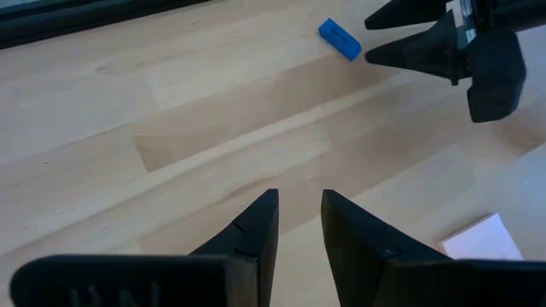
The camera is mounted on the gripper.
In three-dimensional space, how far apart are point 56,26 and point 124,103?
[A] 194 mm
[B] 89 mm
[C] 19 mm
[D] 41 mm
B
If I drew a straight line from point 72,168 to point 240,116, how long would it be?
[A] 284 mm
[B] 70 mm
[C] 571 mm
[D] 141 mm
D
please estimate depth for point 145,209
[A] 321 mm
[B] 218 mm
B
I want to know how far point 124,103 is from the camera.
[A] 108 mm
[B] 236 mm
B
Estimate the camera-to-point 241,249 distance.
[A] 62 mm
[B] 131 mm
A
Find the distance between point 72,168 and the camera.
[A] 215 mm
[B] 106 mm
A
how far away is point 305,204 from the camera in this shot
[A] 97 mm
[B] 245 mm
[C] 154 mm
B
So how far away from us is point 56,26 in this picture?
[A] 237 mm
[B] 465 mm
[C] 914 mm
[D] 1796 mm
A
